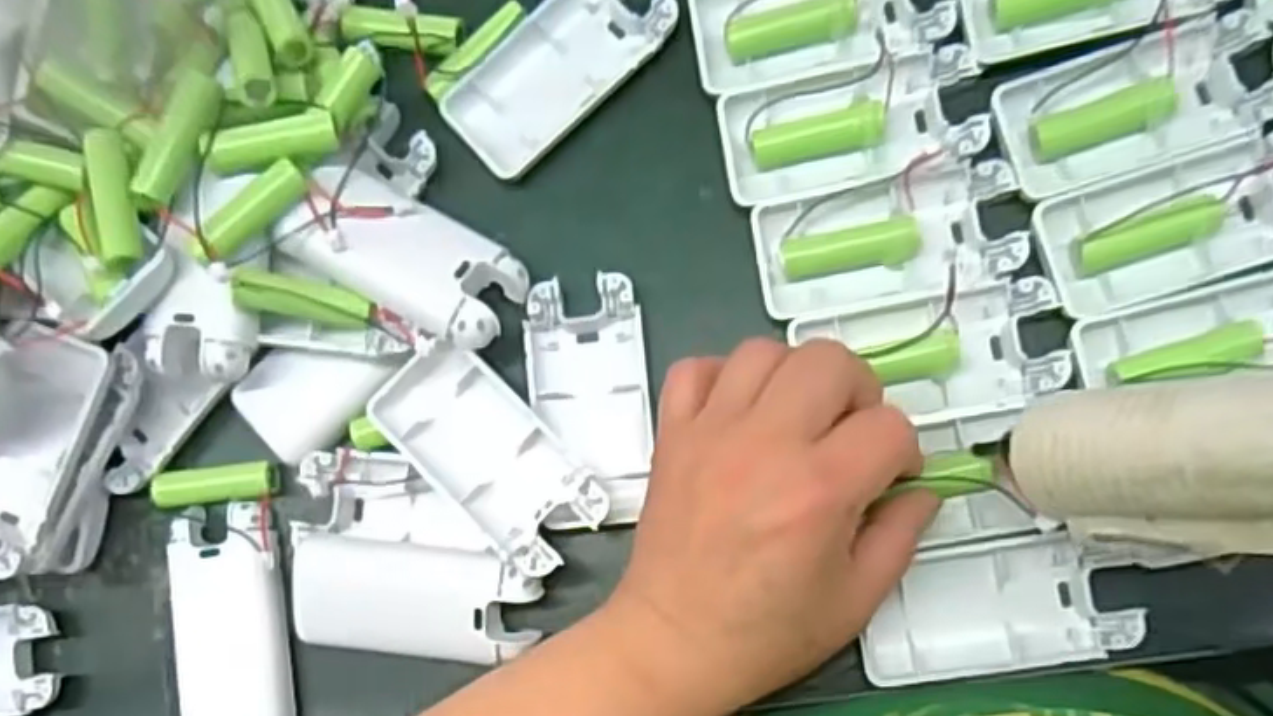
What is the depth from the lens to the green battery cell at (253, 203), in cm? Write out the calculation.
Edges: (204, 253), (299, 168)
True span across the line of sight ≈ 4.6 cm
Span in the image = √((299 - 204)² + (253 - 168)²) = 127 px
Focal length ≈ 1040 px
Distance = focal length · true span / span in the image = 1040 · 4.6 / 127 = 37.7 cm
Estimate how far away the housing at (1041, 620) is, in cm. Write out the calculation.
Edges: (888, 599), (1187, 563)
True span across the line of sight ≈ 10.7 cm
Span in the image = √((1187 - 888)² + (599 - 563)²) = 301 px
Distance = focal length · true span / span in the image = 1040 · 10.7 / 301 = 37.0 cm
